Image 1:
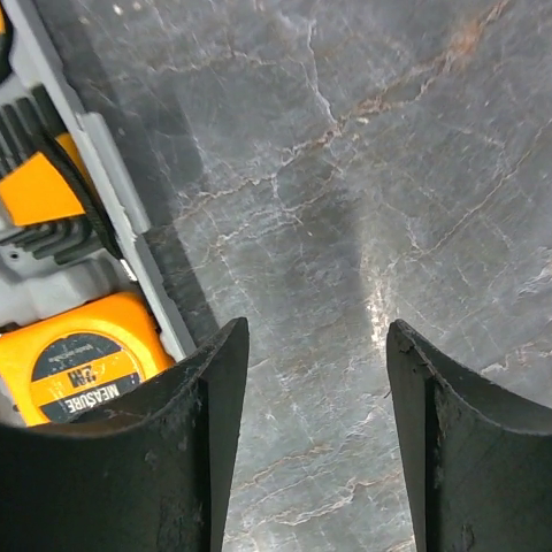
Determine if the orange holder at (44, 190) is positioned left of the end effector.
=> Yes
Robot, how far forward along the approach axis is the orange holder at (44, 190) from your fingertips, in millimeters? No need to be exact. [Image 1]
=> Roughly 48 mm.
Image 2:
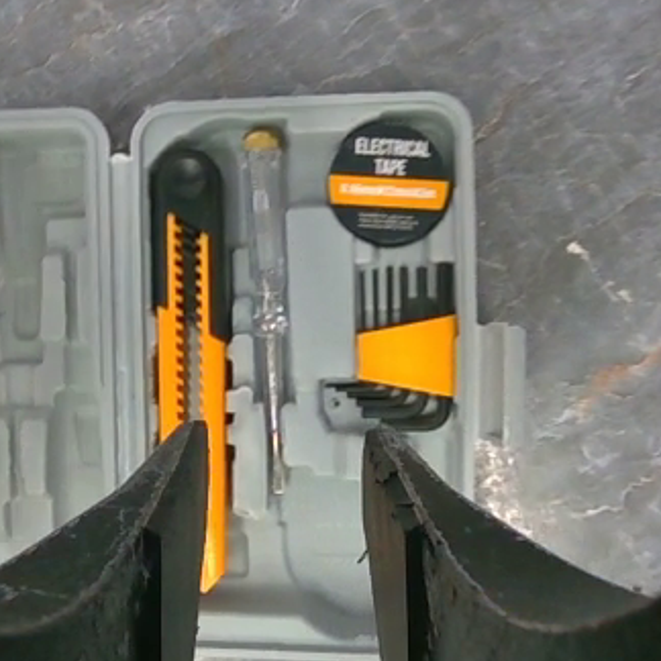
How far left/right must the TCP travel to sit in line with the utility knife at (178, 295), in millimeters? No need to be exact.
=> Looks like 39 mm left.
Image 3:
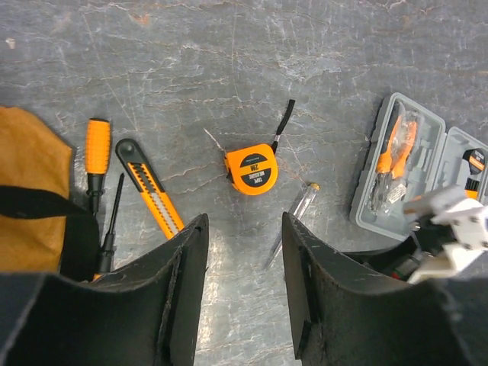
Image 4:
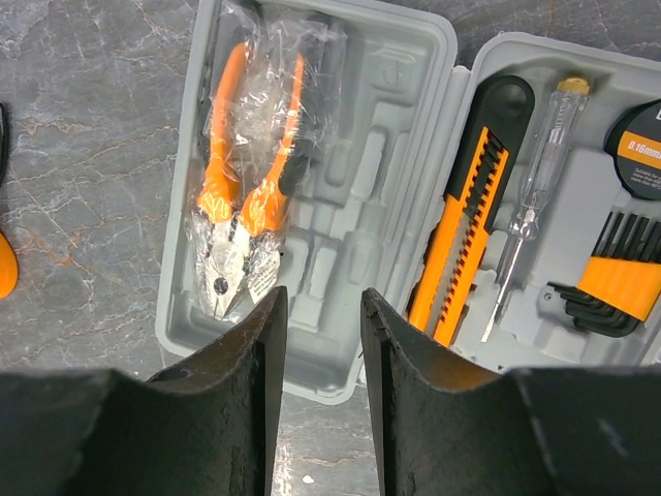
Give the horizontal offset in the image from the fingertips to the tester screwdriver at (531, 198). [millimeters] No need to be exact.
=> I'd say 100 mm right.
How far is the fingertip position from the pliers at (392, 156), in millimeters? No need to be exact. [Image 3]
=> I estimate 349 mm.
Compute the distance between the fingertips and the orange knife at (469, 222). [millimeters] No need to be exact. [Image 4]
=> It measures 91 mm.
